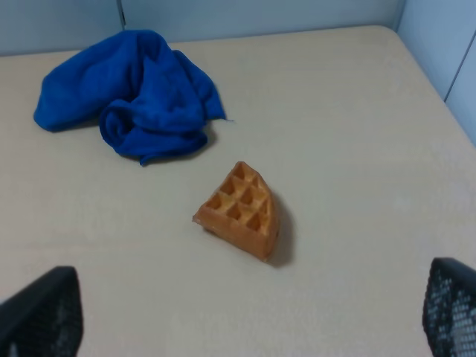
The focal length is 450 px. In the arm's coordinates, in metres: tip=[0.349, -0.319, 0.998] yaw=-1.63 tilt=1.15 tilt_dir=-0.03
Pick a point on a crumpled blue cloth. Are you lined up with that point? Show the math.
Crumpled blue cloth: at (133, 93)
Where the gripper would land if it went straight down: below the picture
Offset right in the picture ≈ -0.127 m
Offset up in the picture ≈ 0.376 m
Picture right, in the arm's axes = (cos(yaw), sin(yaw)) = (cos(-1.63), sin(-1.63)) = (-0.059, -0.998)
Picture up, in the arm's axes = (-sin(yaw), cos(yaw)) = (0.998, -0.059)
Move = offset right · picture right + offset up · picture up = -0.127 · (-0.059, -0.998) + 0.376 · (0.998, -0.059) = (0.383, 0.105) m
Goal = tip + move = (0.349, -0.319) + (0.383, 0.105) = (0.732, -0.214) m
Distance to move = √(0.383² + 0.105²) = 0.397 m
Lined up (within 0.02 m)? 0.397 ≥ 0.02, so no
